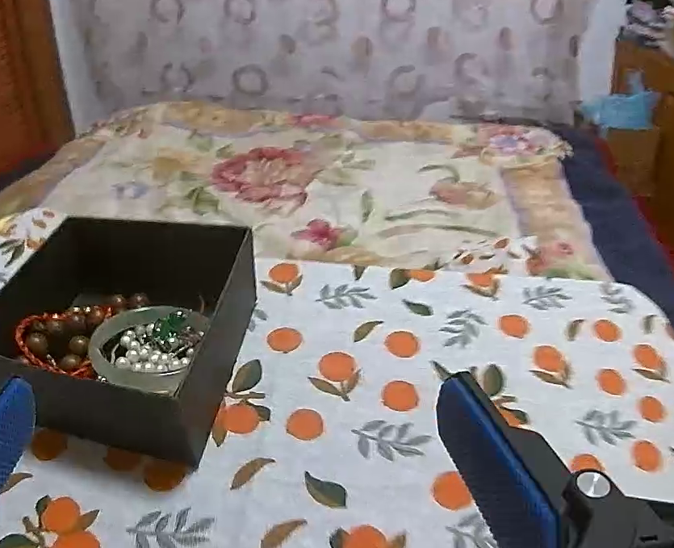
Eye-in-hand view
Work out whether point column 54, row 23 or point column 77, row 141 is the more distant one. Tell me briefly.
Probably point column 54, row 23.
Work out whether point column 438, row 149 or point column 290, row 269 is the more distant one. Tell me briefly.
Probably point column 438, row 149.
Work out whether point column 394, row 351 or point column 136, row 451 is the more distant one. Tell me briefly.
Probably point column 394, row 351.
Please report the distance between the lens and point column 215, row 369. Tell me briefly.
The camera is 23.6 cm from point column 215, row 369.
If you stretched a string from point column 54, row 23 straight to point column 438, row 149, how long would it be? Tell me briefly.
approx 182.8 cm
